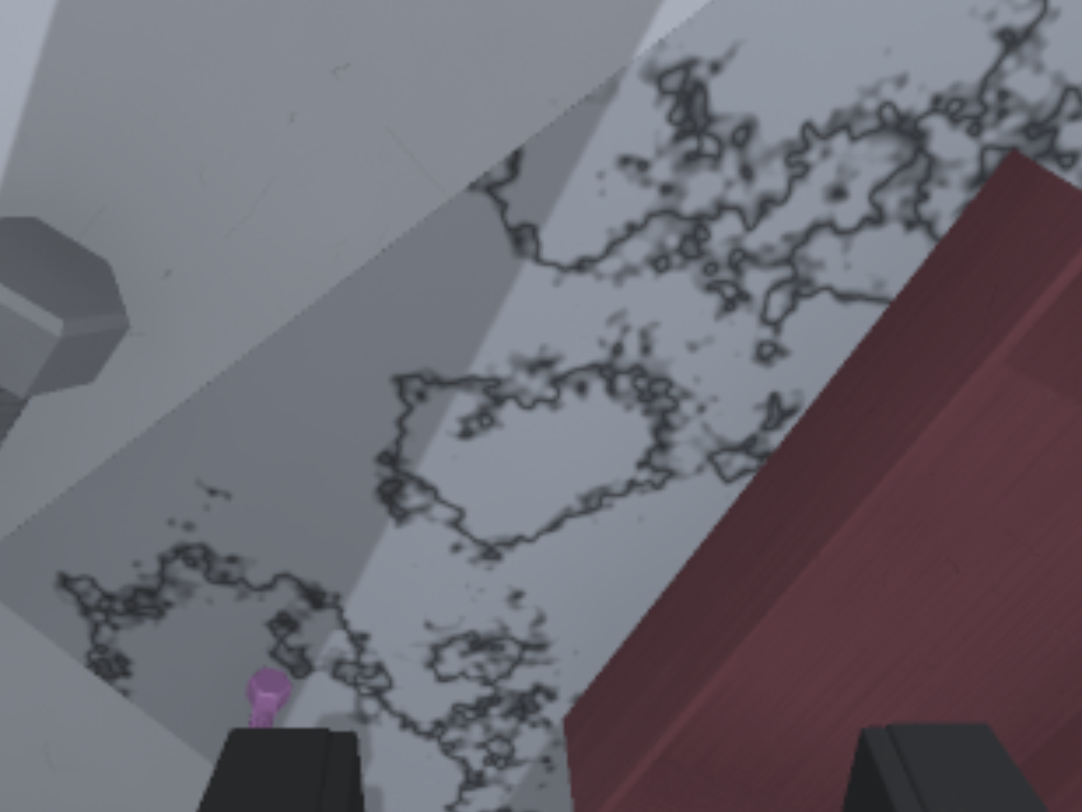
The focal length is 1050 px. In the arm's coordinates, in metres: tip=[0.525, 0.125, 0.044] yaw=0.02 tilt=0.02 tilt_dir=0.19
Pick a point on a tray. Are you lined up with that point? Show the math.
Tray: at (1010, 565)
Going straight down, the gripper lands at: (521, 233)
Error right in the image ~ 0.115 m
Error up in the image ~ -0.084 m
Image right, in the arm's axes = (cos(yaw), sin(yaw)) = (cos(0.02), sin(0.02)) = (1.000, 0.020)
Image up, in the arm's axes = (-sin(yaw), cos(yaw)) = (-0.020, 1.000)
Move = error right * image right + error up * image up = 0.115 * (1.000, 0.020) + (-0.084) * (-0.020, 1.000) = (0.117, -0.082) m
New position = tip + move = (0.525, 0.125) + (0.117, -0.082) = (0.642, 0.043) m
Length of the move = sqrt(0.117**2 + (-0.082)**2) = 0.143 m
Lined up (within 0.02 m)? 0.143 >= 0.02, so no
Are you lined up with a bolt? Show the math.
Bolt: at (1, 327)
Going straight down, the gripper lands at: (521, 233)
Error right in the image ~ -0.092 m
Error up in the image ~ -0.004 m
Image right, in the arm's axes = (cos(yaw), sin(yaw)) = (cos(0.02), sin(0.02)) = (1.000, 0.020)
Image up, in the arm's axes = (-sin(yaw), cos(yaw)) = (-0.020, 1.000)
Move = error right * image right + error up * image up = -0.092 * (1.000, 0.020) + (-0.004) * (-0.020, 1.000) = (-0.092, -0.006) m
New position = tip + move = (0.525, 0.125) + (-0.092, -0.006) = (0.433, 0.119) m
Length of the move = sqrt((-0.092)**2 + (-0.006)**2) = 0.092 m
Lined up (within 0.02 m)? 0.092 >= 0.02, so no
